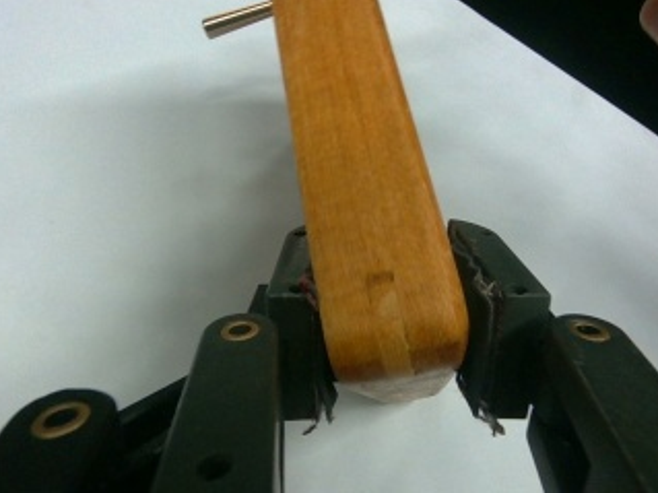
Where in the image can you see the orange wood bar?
(364, 153)

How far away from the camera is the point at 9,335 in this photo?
152mm

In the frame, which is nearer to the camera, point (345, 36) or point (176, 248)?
point (345, 36)

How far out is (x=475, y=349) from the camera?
82 millimetres

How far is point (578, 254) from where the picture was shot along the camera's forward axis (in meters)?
0.245

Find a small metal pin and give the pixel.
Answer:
(238, 21)

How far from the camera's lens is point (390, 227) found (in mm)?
79

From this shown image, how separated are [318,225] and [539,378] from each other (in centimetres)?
4.7

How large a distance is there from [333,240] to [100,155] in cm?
16.3

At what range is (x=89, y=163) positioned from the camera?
19.8 centimetres

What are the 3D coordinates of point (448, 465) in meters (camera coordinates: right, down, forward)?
(0.044, 0.080, 0.163)

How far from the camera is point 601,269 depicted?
24.3 cm

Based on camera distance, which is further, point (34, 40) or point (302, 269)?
point (34, 40)

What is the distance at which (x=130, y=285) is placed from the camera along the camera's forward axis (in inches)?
6.76

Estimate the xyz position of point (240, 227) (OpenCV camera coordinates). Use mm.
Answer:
(-39, -8, 199)

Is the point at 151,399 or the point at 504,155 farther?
the point at 504,155

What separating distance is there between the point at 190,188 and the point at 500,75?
0.846 ft

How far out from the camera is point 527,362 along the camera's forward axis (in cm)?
7.8

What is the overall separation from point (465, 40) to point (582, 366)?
0.352 m
